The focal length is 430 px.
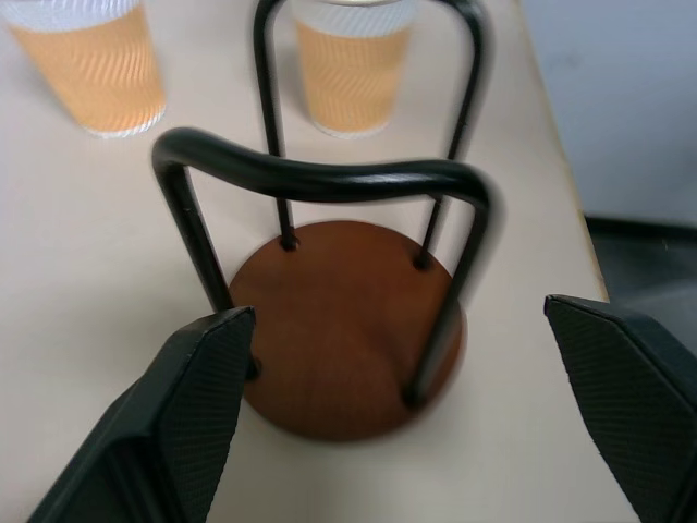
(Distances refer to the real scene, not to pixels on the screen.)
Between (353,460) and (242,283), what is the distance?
0.09 m

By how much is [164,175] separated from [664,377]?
0.10 metres

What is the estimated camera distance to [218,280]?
128 millimetres

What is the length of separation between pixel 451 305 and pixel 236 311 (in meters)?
0.06

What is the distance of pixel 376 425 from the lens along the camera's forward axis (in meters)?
0.17

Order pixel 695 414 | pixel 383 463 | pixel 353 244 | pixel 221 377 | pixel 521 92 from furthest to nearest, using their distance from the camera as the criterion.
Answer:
pixel 521 92
pixel 353 244
pixel 383 463
pixel 221 377
pixel 695 414

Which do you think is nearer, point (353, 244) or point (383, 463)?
point (383, 463)

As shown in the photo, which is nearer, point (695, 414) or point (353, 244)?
point (695, 414)

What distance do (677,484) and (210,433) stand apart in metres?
0.07

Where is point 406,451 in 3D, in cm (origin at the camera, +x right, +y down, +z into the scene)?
(2.3, 7.4, 16.8)

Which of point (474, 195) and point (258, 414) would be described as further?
point (258, 414)

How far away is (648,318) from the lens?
0.260 feet

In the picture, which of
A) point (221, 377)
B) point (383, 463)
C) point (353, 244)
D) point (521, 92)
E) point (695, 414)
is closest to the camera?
point (695, 414)

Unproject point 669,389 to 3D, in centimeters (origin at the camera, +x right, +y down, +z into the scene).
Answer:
(4.8, 1.9, 6.3)

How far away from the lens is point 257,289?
0.20 m

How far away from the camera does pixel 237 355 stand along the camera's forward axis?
9.3 cm

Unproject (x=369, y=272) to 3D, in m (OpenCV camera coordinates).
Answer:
(0.010, 0.005, 0.203)

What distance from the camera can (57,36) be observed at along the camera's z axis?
202 millimetres

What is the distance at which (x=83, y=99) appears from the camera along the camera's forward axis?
0.757 ft

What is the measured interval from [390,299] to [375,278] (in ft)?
0.04

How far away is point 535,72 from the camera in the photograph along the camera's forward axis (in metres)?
0.31

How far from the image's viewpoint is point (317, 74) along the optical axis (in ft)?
0.77

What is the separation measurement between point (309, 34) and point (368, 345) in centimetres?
15.8
